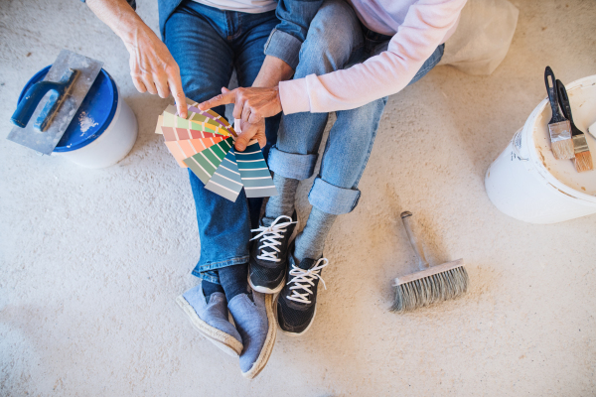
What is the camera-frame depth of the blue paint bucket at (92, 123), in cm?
85.9
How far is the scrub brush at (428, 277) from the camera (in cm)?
87.6
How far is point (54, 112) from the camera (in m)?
0.812
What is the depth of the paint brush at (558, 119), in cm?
77.5
